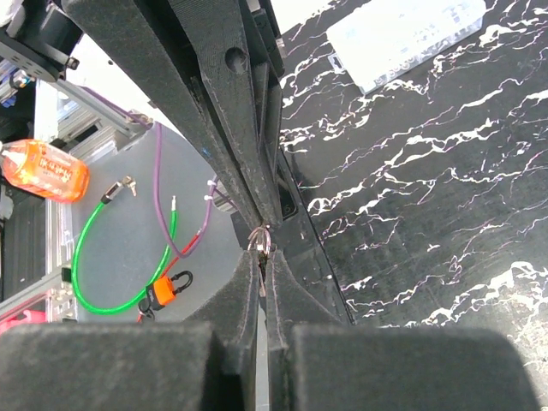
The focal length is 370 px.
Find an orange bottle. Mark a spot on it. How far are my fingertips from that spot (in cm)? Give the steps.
Where the fingertips would meet: at (263, 257), depth ~ 14.9 cm
Orange bottle: at (42, 170), depth ~ 74.9 cm
Forward = object depth - fingertip depth = 74.9 - 14.9 = 60.0 cm
Right of the fingertips ~ -45.8 cm
Down from the fingertips ~ -9.7 cm
Total distance = sqrt(forward**2 + right**2 + down**2) = sqrt(60.0**2 + (-45.8)**2 + (-9.7)**2) = 76.1 cm
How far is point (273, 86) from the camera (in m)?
0.192
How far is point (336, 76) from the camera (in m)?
0.636
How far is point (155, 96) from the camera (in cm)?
14.3
